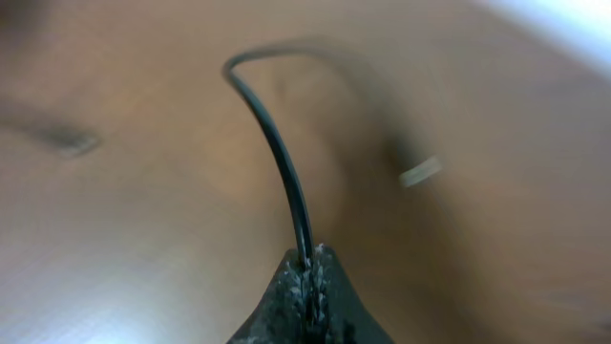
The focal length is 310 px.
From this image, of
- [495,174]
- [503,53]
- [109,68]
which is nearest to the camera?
[109,68]

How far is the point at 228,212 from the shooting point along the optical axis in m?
0.20

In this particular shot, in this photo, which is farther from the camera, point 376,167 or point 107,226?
point 376,167

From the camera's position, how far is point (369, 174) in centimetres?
23.3

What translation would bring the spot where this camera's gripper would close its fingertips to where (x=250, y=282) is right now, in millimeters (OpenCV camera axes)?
(-33, 36, 101)

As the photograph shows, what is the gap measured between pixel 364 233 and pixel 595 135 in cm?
25.2

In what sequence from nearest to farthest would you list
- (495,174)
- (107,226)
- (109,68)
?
1. (107,226)
2. (109,68)
3. (495,174)

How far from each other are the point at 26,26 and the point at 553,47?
18.01 inches

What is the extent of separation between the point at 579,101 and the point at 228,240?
0.35 m

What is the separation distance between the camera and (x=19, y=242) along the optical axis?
179mm

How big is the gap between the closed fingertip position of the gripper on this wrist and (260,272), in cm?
11.1

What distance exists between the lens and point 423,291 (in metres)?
0.21

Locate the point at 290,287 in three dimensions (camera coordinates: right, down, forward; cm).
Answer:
(-0.3, 2.6, 7.0)

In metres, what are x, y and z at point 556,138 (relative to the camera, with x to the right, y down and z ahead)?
(0.229, -0.029, 0.277)

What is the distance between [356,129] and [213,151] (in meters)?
0.11

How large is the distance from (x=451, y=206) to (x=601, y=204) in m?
0.15

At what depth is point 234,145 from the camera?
0.719 ft

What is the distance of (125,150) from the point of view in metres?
0.20

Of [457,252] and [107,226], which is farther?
[457,252]

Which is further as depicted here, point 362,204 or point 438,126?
point 438,126

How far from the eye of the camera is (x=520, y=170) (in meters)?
0.26

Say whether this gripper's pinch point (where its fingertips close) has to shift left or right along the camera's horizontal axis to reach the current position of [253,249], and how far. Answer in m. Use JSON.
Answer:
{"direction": "left", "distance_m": 0.032}

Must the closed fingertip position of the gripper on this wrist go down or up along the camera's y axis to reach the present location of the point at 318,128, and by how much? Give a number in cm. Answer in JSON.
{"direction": "up", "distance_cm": 6.7}

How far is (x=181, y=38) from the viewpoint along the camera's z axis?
0.772ft

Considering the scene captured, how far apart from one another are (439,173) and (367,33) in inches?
5.30

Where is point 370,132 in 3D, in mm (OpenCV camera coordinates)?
(53, -30, 243)

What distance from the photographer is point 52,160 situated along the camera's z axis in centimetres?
19.4
